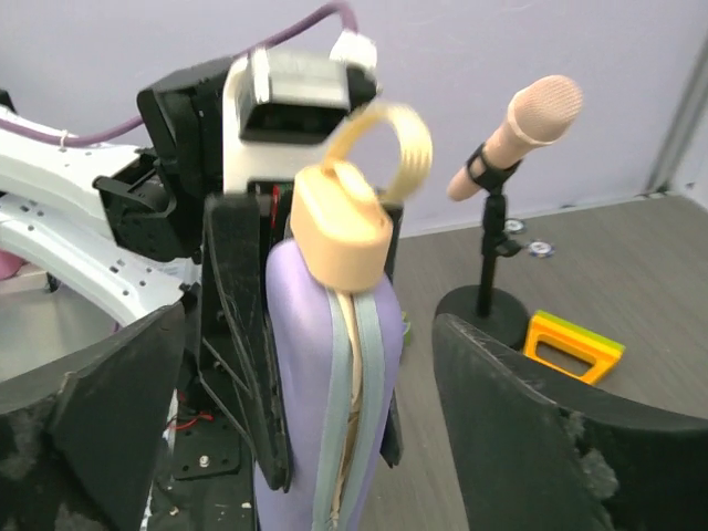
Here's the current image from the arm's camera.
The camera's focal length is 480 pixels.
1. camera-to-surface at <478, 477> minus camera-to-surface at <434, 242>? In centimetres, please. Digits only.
-63.6
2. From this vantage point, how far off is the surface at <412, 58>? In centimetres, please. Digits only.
65.0
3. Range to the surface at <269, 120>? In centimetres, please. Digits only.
19.9
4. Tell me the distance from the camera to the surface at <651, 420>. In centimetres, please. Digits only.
6.9
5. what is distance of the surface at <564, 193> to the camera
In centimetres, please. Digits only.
84.5
